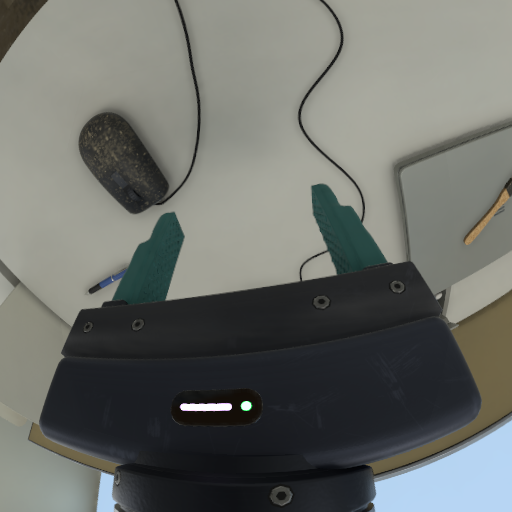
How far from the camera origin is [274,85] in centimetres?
18.7

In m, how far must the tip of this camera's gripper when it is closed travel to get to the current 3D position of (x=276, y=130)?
0.113

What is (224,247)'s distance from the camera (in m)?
0.295

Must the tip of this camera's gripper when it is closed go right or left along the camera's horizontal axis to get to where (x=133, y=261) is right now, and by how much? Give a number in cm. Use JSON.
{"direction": "left", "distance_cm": 5.2}

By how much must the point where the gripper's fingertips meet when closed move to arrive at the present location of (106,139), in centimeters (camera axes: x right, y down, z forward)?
(-12.3, -7.4, 2.8)

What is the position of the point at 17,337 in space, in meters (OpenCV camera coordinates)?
(-0.411, 0.140, 0.283)

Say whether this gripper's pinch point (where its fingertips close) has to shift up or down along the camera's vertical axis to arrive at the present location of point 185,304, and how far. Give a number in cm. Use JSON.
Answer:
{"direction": "down", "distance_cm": 4.0}

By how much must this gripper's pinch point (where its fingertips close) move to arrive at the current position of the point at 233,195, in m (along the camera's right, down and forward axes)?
(-0.016, -0.035, 0.104)

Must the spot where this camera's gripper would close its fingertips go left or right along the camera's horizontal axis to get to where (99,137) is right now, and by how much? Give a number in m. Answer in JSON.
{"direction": "left", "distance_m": 0.130}

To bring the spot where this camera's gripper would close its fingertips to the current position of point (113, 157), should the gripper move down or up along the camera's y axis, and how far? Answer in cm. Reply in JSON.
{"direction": "up", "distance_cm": 6.0}

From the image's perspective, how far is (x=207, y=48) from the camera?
0.163 m

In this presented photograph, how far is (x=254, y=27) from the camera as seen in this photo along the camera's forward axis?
15.2 cm

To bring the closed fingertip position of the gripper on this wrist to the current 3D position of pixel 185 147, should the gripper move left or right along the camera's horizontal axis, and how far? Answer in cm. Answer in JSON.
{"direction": "left", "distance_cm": 6.0}

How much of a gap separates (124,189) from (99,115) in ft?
0.251

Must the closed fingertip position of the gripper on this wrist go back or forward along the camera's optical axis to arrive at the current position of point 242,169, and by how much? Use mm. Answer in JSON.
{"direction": "forward", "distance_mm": 87}

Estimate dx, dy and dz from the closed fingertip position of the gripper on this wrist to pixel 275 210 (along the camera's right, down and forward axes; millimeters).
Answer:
(28, -22, 117)

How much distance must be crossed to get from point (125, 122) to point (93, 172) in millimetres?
55

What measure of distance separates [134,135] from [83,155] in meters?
0.053

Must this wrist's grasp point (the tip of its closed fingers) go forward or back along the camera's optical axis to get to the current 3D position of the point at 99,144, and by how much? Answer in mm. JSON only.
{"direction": "forward", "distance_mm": 28}

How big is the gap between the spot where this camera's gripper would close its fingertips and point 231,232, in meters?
0.134
